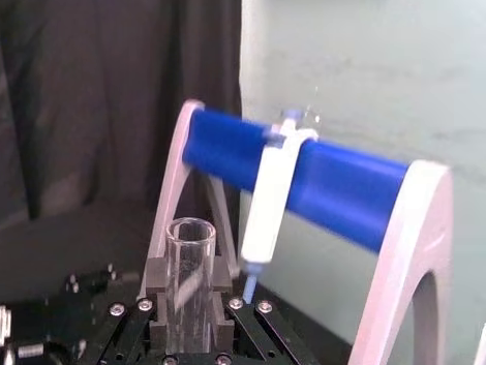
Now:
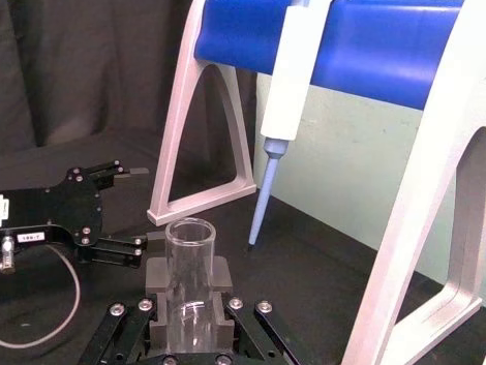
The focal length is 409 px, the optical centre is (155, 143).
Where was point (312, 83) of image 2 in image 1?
[288, 208]
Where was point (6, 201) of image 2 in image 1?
[8, 315]
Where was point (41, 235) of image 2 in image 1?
[40, 347]
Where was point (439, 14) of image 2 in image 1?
[390, 174]
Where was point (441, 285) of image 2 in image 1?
out of view
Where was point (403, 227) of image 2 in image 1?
[366, 359]
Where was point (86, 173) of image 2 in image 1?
[81, 280]
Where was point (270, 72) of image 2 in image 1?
[251, 190]
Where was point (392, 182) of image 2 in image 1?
[369, 258]
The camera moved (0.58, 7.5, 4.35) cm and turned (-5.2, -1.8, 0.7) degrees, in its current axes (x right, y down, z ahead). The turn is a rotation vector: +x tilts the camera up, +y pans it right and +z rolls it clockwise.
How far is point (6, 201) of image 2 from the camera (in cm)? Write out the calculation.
Match in image 1: (8, 315)
Lens distortion: small
With the camera's turn undone = (8, 315) rotated by (5.2, 1.8, -0.7) degrees = (29, 273)
Disparity in y = 273 − 201 = 72 px
Pixels from centre = 273 − 143 = 130 px
Depth = (focal length × move down − pixels from centre × move ahead) ÷ disparity = (409 × 7.5 − 130 × 4.35) ÷ 72 = (3067.5 − 565.5) ÷ 72 = 2502 ÷ 72 = 34.8 cm
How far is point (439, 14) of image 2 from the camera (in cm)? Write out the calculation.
Match in image 1: (390, 174)
Lens distortion: small
With the camera's turn undone = (390, 174) rotated by (5.2, 1.8, -0.7) degrees = (407, 134)
Disparity in y = 134 − 14 = 120 px
Pixels from centre = 134 − 143 = -9 px
Depth = (focal length × move down − pixels from centre × move ahead) ÷ disparity = (409 × 7.5 − (-9) × 4.35) ÷ 120 = (3067.5 − (-39.15)) ÷ 120 = 3106.65 ÷ 120 = 25.9 cm
